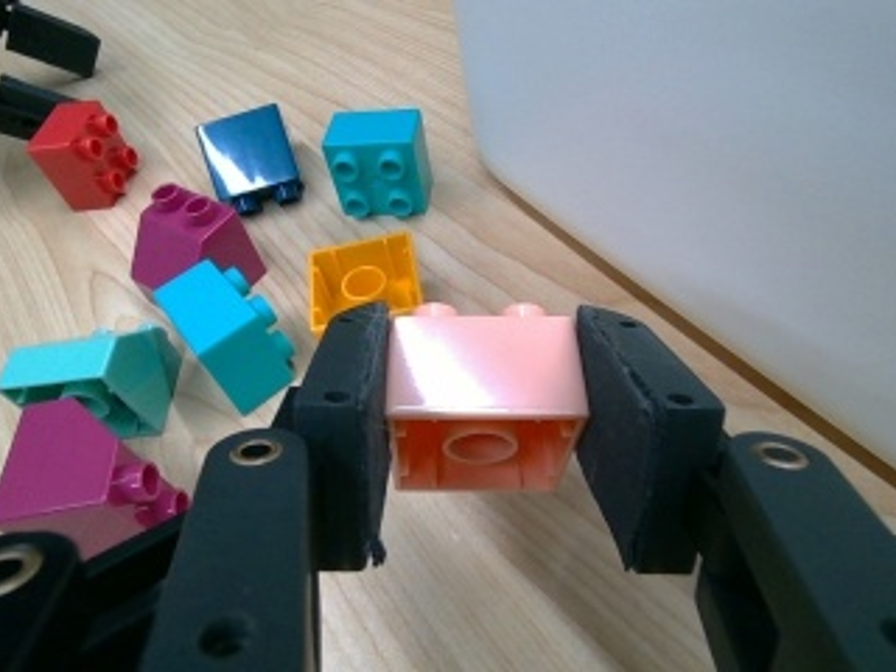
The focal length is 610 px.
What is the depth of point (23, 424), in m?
0.150
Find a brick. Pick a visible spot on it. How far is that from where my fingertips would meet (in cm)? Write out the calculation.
Where the fingertips would meet: at (480, 371), depth ≈ 11.2 cm
Brick: at (477, 368), depth ≈ 9.9 cm
Ahead = object depth - fingertip depth = 9.9 - 11.2 = -1.3 cm
Right of the fingertips ≈ -0.2 cm
Down from the fingertips ≈ -0.1 cm
Total distance = sqrt(ahead^2 + right^2 + down^2) = sqrt((-1.3)^2 + (-0.2)^2 + (-0.1)^2) = 1.3 cm
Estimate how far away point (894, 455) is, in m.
0.130
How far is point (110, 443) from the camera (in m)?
0.142
